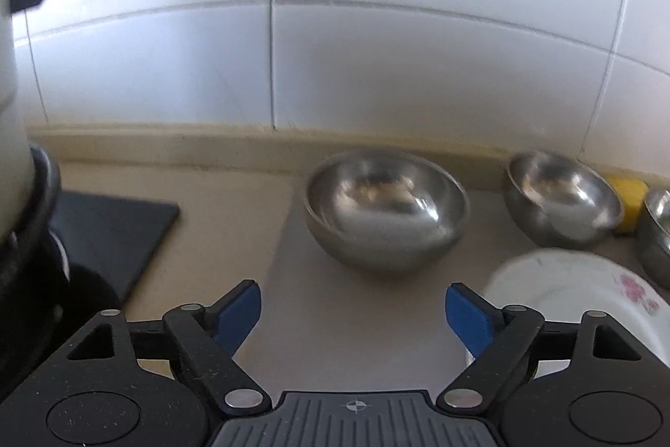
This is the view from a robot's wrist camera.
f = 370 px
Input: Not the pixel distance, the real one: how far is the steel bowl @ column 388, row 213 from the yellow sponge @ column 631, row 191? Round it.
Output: 27 cm or so.
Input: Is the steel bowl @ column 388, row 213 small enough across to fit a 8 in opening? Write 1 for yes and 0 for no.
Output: 1
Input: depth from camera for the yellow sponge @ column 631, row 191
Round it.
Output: Roughly 31 cm from the viewpoint.
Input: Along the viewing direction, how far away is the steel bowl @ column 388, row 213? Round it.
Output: 28 cm.
